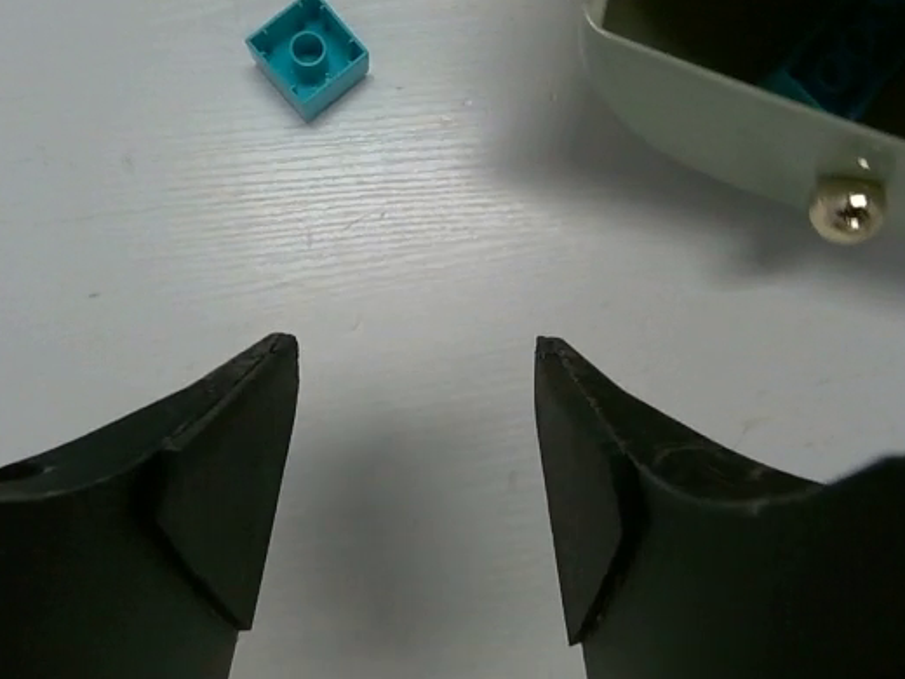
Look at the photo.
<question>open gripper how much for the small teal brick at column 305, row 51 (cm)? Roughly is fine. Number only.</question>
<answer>3</answer>
